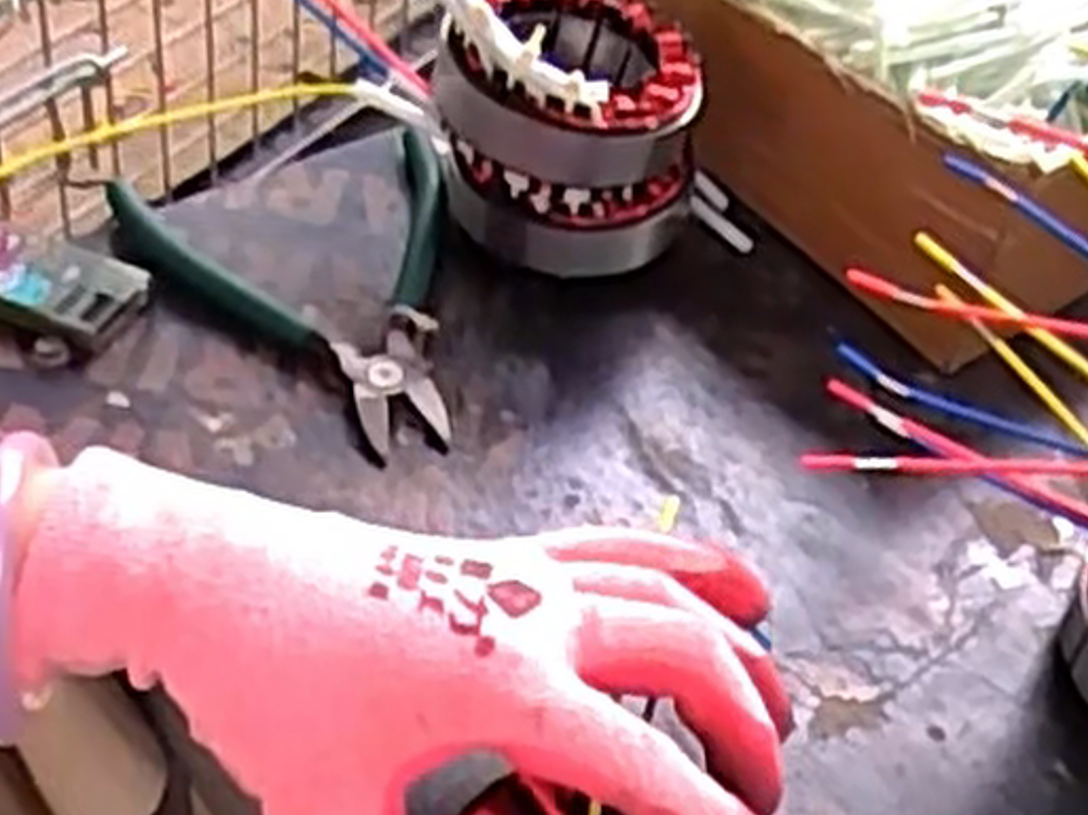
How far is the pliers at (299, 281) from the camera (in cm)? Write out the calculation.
Edges: (111, 240), (442, 240)
True size across the line of sight ≈ 11.1 cm
Apparent size = 442 - 111 = 331 px
Focal length ≈ 1610 px
Depth = focal length * true size / apparent size = 1610 * 11.1 / 331 = 54.0 cm
